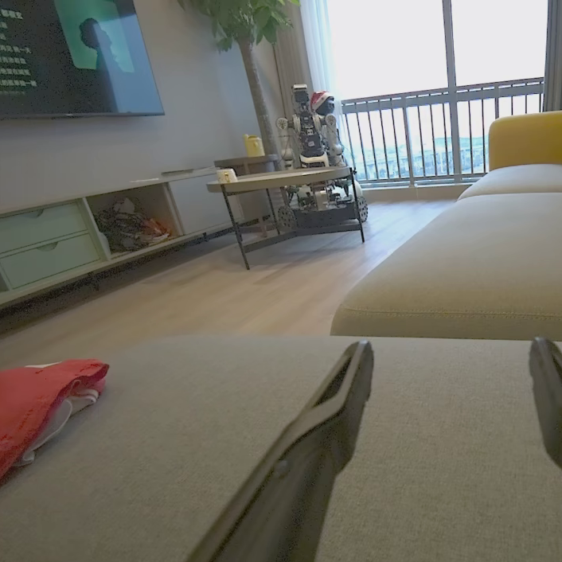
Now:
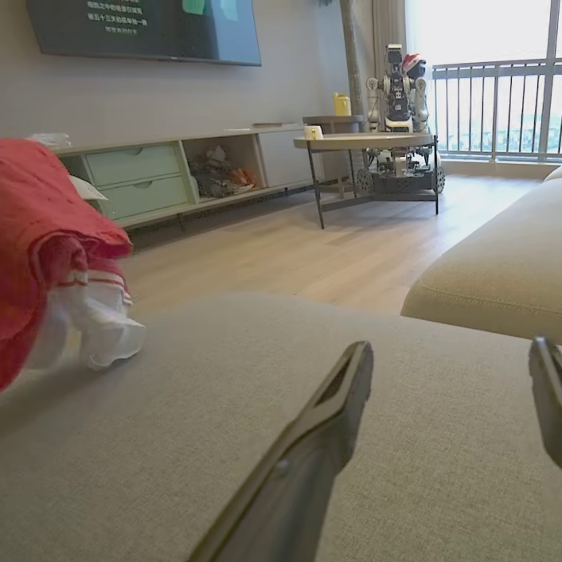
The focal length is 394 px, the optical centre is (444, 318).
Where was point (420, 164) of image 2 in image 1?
[341, 196]
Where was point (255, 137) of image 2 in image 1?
[165, 186]
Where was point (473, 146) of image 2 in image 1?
[391, 174]
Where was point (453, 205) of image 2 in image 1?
[378, 232]
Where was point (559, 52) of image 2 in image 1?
[458, 81]
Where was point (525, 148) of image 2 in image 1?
[441, 171]
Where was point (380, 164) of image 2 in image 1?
[301, 199]
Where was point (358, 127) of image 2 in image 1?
[273, 166]
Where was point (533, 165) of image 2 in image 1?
[451, 187]
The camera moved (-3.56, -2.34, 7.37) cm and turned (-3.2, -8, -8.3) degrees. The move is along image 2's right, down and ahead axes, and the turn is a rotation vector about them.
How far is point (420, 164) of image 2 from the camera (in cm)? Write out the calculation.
In image 1: (341, 196)
Lens distortion: small
Without the rotation = (341, 196) rotated by (3.2, 8, 8.3) degrees = (416, 165)
Shift in x = 416 - 420 = -4 px, too small to triangulate
Estimated depth ≈ 321.9 cm
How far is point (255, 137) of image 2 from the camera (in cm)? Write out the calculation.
In image 1: (165, 186)
Lens distortion: small
Without the rotation = (165, 186) rotated by (3.2, 8, 8.3) degrees = (257, 140)
Shift in y = 140 - 137 = 3 px, too small to triangulate
Estimated depth ≈ 236.7 cm
